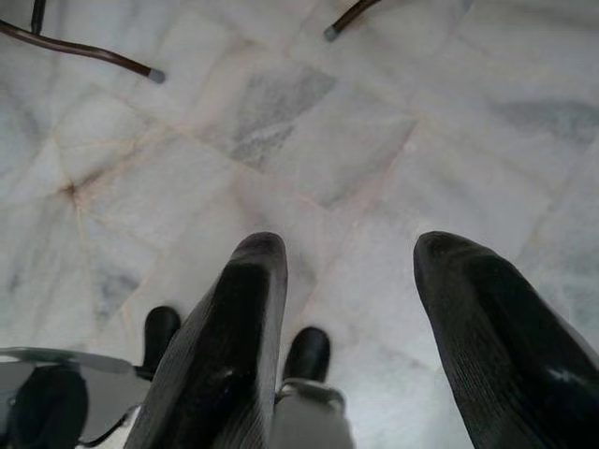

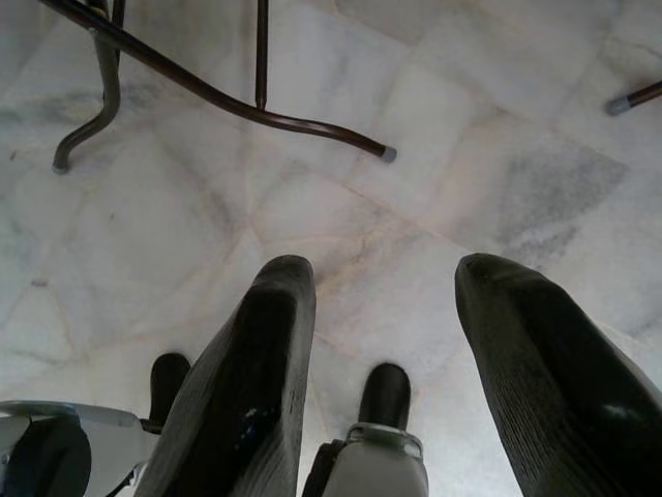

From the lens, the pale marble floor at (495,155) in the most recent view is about 71.3 cm away.
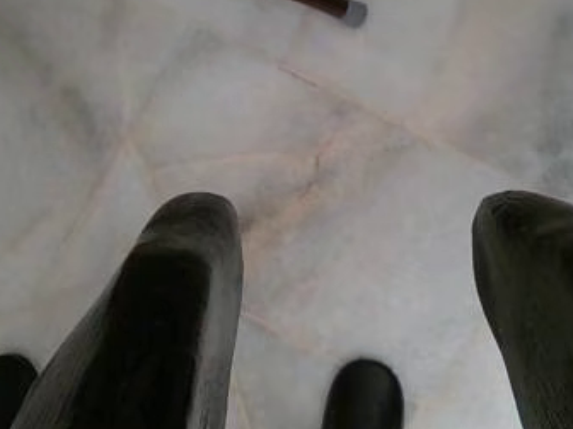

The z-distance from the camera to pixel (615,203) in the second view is 66.9 cm.
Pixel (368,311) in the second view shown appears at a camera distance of 67.9 cm.
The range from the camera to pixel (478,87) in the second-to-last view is 75.0 cm.
